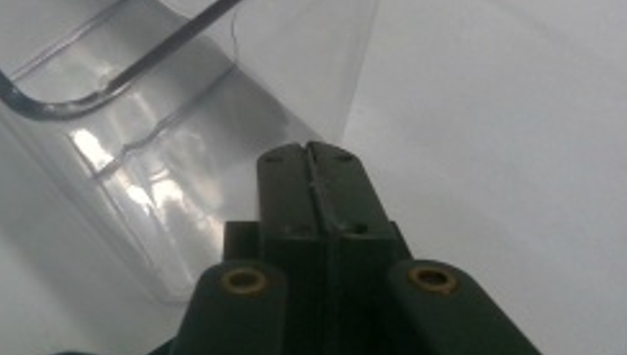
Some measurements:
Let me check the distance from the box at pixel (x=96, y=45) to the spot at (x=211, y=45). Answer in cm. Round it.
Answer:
Approximately 3 cm
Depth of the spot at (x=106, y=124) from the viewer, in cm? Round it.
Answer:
Approximately 15 cm
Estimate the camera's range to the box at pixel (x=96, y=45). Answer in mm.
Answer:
Approximately 160 mm
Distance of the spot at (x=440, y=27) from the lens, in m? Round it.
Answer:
Approximately 0.17 m
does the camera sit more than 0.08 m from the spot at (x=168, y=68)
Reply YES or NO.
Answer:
YES
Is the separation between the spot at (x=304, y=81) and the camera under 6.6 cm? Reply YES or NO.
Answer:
NO
